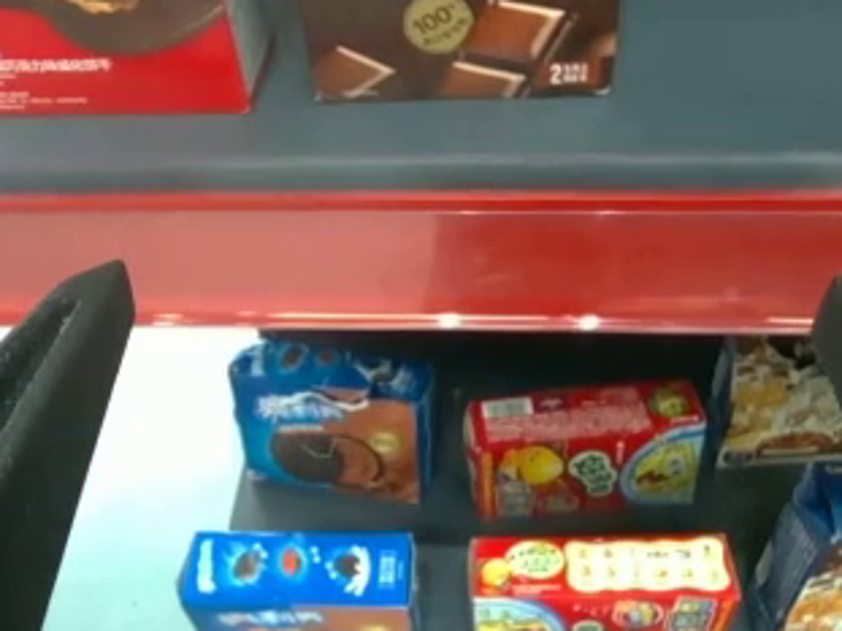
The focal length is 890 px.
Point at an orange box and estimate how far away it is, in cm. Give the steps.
Location: (580, 597)
Opposite edges: (475, 597), (737, 597)
Size in pixels = 737 − 475 = 262 px
True size ≈ 14.8 cm
Distance from the camera = focal length × true size ÷ size in pixels = 890 × 14.8 ÷ 262 = 50.3 cm
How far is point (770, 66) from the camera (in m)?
0.263
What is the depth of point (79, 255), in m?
0.260
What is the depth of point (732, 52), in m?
0.269
